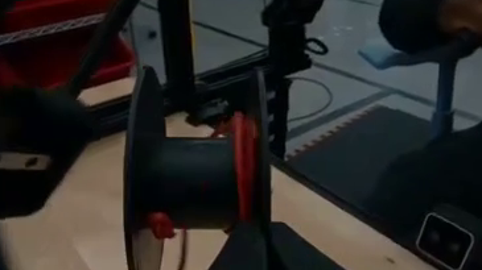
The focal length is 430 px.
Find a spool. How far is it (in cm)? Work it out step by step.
Pixel: (196, 178)
Opposite edges: (124, 183), (270, 183)
Apparent size = 270 - 124 = 146 px
Physical size ~ 4.0 cm
Distance = focal length * physical size / apparent size = 430 * 4.0 / 146 = 11.8 cm
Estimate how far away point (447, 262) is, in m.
0.377
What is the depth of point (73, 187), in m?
0.510
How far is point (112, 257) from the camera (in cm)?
41.1
